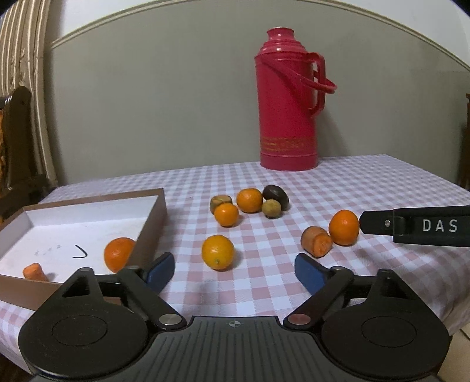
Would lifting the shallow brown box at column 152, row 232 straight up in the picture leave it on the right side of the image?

No.

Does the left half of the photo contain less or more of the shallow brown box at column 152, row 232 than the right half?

More.

